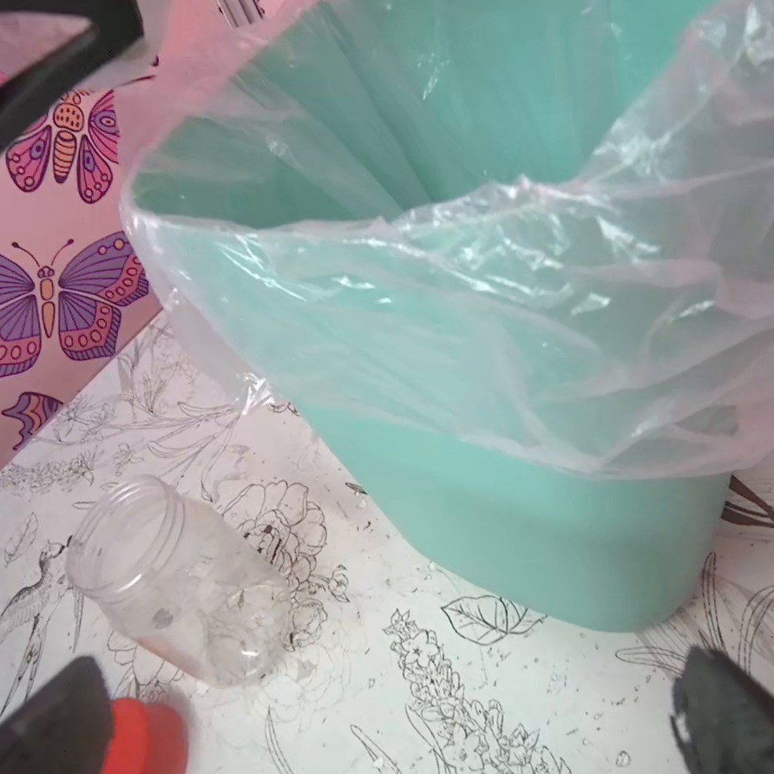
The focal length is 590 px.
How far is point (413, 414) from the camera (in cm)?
18.6
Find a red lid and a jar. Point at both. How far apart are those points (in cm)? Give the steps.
Red lid: at (143, 769), depth ≈ 32.4 cm
Jar: at (184, 588), depth ≈ 30.1 cm
Offset in the image plane ≈ 10.7 cm
Depth offset = 32.4 - 30.1 = 2.3 cm
Total distance = √(offset in the image plane² + depth offset²) = √(10.7² + 2.3²) = 10.9 cm
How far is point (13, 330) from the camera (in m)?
0.674
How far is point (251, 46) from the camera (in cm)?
27.7
